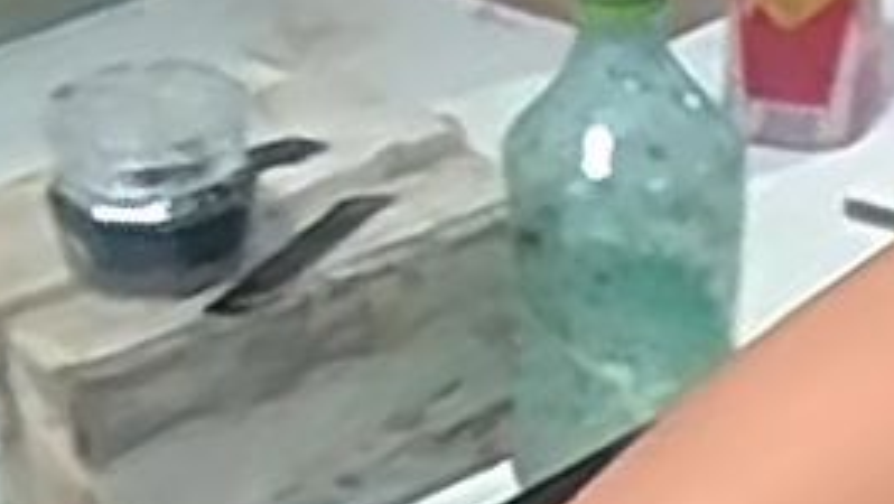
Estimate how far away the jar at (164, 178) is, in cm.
76.0
